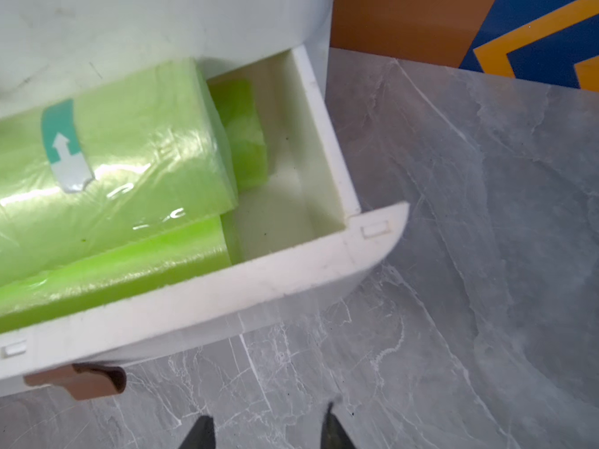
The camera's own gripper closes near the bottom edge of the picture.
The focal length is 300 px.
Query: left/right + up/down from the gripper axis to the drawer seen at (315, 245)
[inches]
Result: Go 0.6in right and 1.9in up.
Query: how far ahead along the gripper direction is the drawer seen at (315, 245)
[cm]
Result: The drawer seen at (315, 245) is 2.8cm ahead.
